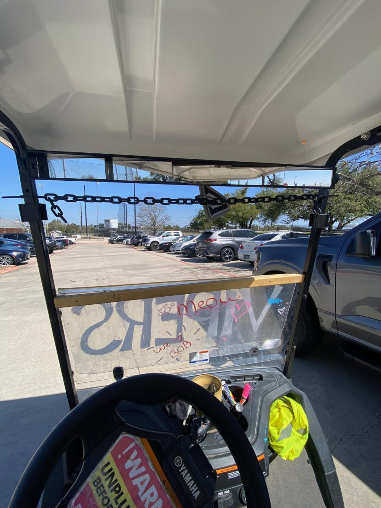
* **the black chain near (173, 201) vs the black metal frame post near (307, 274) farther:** black metal frame post
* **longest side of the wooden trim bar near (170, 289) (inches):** 35.5
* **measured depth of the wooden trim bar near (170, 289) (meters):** 1.036
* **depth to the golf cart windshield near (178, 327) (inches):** 45.5
